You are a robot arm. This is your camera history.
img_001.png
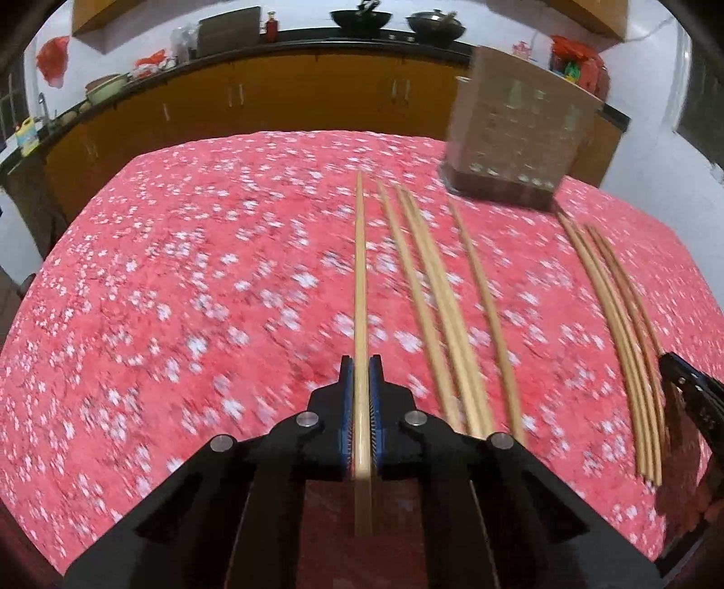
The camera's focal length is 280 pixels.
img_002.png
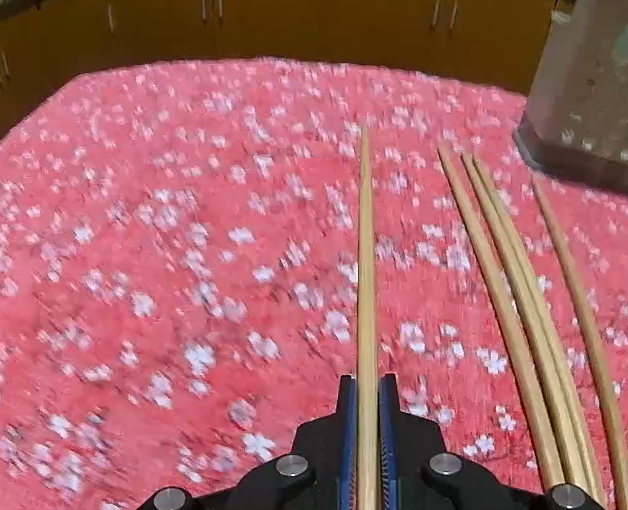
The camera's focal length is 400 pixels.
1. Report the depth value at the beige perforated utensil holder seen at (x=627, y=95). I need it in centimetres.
18.3 cm
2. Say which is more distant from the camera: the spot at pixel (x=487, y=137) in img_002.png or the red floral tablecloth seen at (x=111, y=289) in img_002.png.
the spot at pixel (x=487, y=137) in img_002.png
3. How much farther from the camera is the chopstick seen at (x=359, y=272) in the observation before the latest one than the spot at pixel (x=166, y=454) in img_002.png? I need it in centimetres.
4.7 cm
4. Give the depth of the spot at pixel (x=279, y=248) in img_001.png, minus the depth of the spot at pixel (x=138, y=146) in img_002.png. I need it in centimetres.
-7.0 cm
